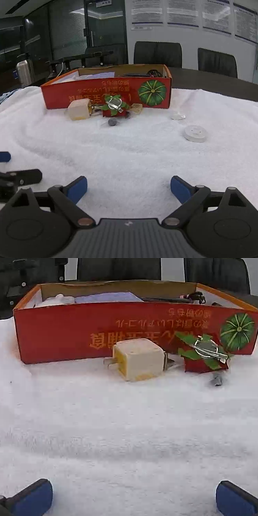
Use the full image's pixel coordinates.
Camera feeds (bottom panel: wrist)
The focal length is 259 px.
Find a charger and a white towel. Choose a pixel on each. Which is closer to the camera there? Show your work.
Charger: at (138, 360), depth ≈ 24.9 cm
White towel: at (102, 429), depth ≈ 19.6 cm
Comparison: 19.6 < 24.9
Answer: white towel
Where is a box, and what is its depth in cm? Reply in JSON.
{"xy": [74, 336], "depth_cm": 27.5}
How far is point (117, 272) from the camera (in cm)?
127.5
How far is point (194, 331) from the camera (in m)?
0.304
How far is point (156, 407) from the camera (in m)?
0.223
